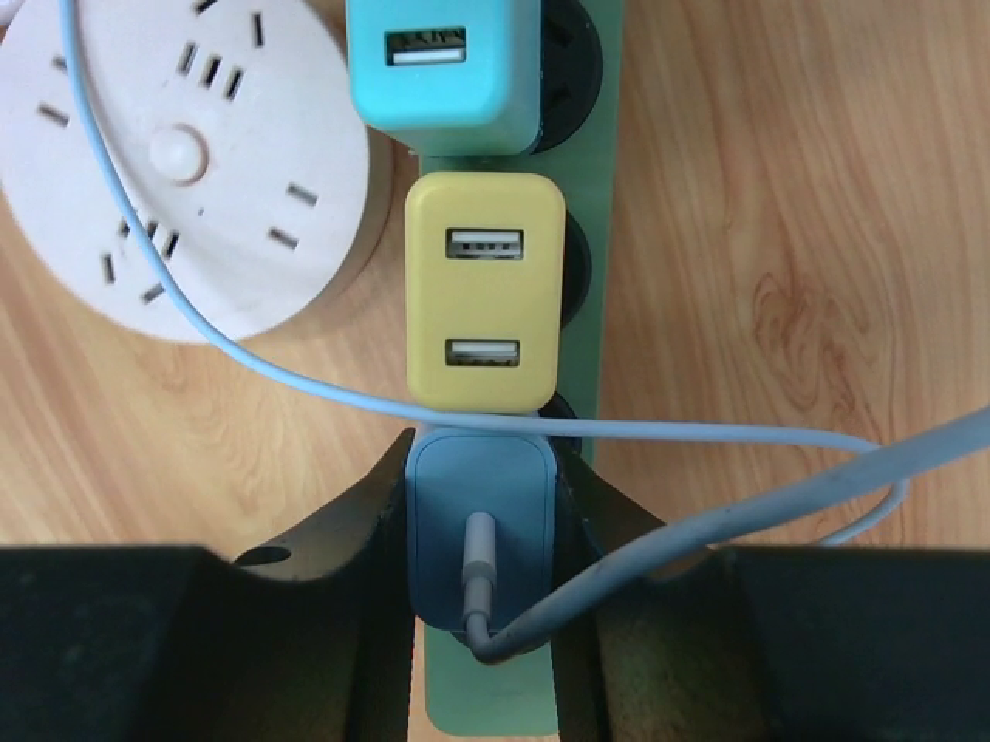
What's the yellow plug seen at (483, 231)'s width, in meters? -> Just about 0.025 m.
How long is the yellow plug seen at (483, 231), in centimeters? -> Best guess, 3.9 cm.
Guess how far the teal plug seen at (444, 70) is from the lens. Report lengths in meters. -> Its depth is about 0.086 m.
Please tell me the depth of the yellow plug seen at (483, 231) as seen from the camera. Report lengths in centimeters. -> Maybe 9.6 cm.
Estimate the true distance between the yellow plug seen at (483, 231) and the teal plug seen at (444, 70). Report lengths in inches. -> They're about 0.9 in apart.
